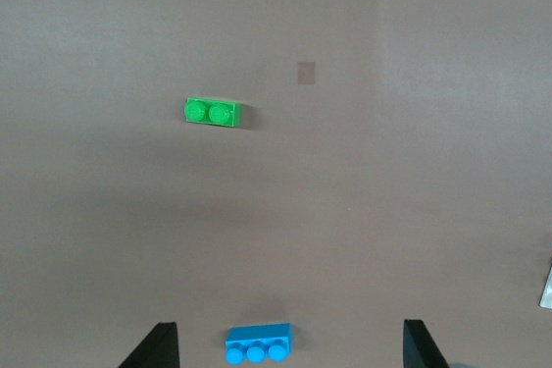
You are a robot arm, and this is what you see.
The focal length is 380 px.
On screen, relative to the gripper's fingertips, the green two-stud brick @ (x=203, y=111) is higher.
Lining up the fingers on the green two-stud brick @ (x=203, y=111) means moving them 0.136 m left and 0.126 m up.
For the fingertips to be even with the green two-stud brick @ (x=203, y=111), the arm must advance 0.334 m.
